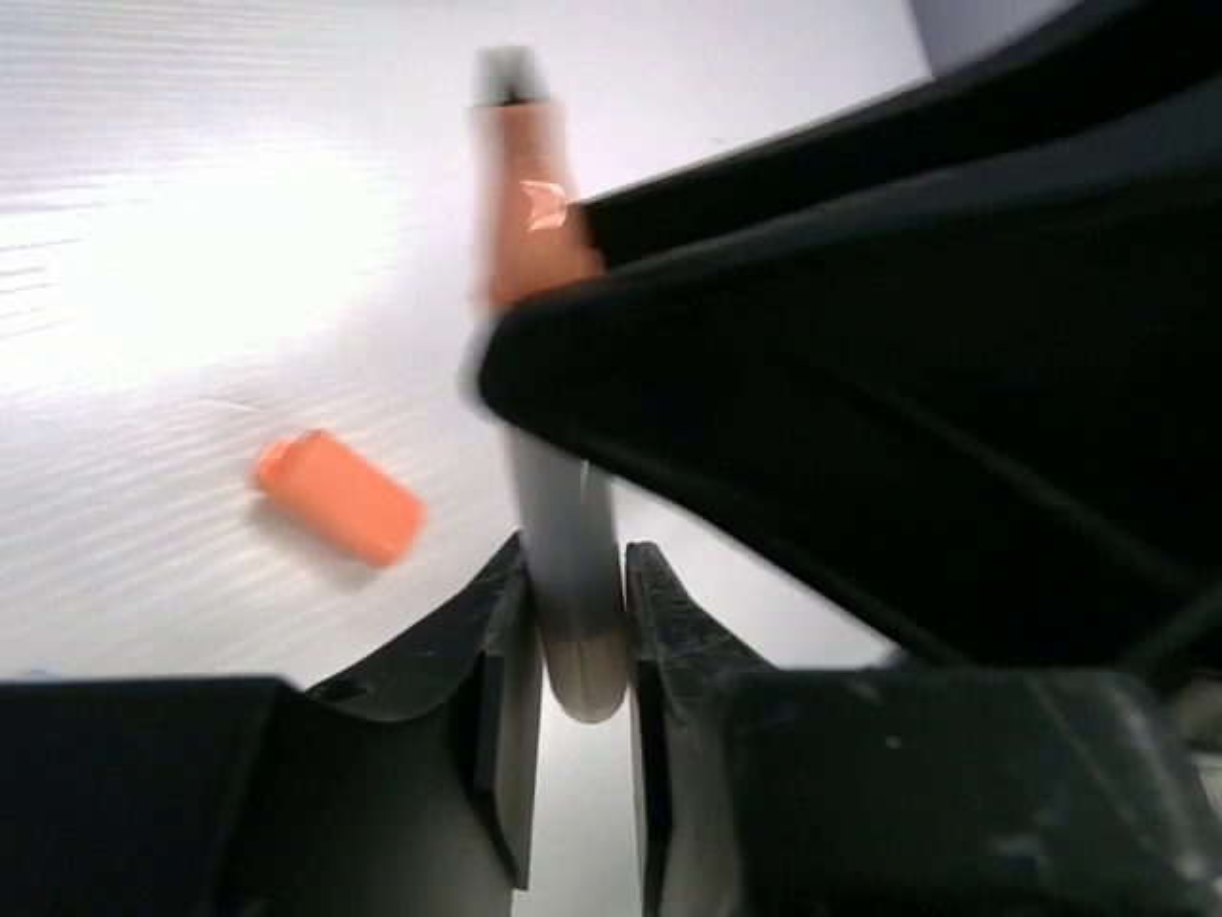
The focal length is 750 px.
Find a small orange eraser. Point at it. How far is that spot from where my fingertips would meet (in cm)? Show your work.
Where the fingertips would meet: pixel (586, 551), depth ≈ 14.9 cm
Small orange eraser: pixel (316, 478), depth ≈ 19.8 cm
Forward = object depth − fingertip depth = 19.8 − 14.9 = 4.9 cm
Right of the fingertips ≈ -7.4 cm
Down from the fingertips ≈ -1.4 cm
Distance = √(forward² + right² + down²) = √(4.9² + (-7.4)² + (-1.4)²) = 9.0 cm
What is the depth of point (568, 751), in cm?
25.3
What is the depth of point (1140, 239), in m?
0.07
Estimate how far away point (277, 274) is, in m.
0.21
